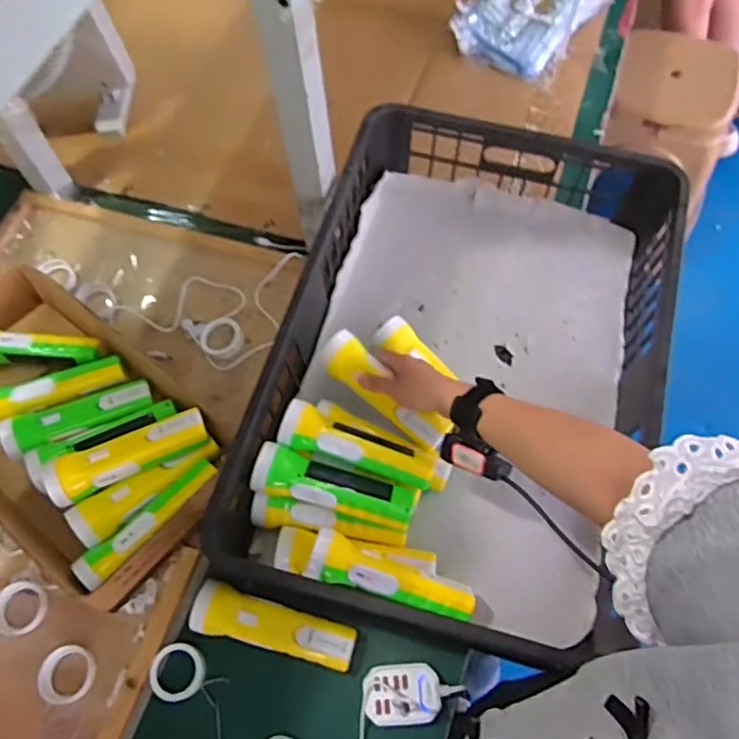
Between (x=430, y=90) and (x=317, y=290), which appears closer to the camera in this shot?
(x=317, y=290)

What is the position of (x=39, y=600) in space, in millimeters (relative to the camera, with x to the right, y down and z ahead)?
(-367, 256, 687)

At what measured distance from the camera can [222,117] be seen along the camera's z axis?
38.84 inches

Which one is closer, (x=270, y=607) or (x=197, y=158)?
(x=270, y=607)

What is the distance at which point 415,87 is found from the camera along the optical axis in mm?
1006

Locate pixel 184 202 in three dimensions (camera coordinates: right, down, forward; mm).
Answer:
(-276, -249, 923)

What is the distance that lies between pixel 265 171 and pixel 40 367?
1.367ft

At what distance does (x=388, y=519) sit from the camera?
0.638 metres

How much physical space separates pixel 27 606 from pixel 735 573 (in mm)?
700

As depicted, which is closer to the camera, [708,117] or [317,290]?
[317,290]

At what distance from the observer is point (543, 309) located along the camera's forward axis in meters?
0.817

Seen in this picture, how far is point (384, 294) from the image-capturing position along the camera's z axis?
2.714 feet

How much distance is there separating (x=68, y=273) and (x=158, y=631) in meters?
0.513

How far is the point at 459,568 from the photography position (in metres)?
0.704

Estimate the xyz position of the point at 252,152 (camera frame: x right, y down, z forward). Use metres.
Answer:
(-0.178, -0.331, 0.941)

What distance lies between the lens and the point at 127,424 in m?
0.722

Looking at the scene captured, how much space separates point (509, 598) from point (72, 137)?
93.4cm

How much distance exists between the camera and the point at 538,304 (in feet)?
2.682

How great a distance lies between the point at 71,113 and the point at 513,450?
2.853ft

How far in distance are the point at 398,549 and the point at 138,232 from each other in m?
0.587

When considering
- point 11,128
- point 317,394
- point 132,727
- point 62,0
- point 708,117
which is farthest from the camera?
point 708,117

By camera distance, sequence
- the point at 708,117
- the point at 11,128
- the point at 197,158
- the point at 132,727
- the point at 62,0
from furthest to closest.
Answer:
the point at 708,117
the point at 197,158
the point at 11,128
the point at 132,727
the point at 62,0

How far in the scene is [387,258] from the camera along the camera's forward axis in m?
0.833
